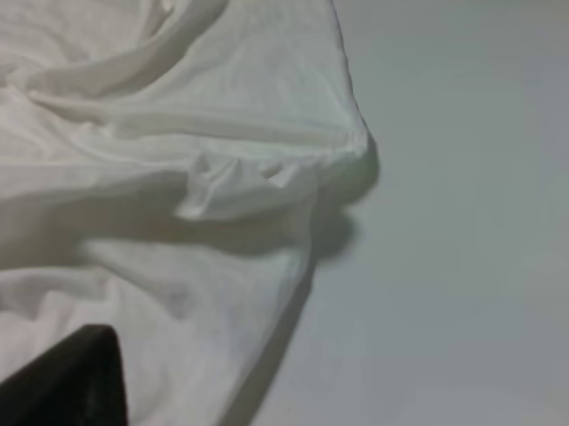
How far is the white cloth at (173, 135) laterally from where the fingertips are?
0.134 meters to the left or so.
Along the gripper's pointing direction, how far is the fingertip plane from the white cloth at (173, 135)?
0.354 meters or so.
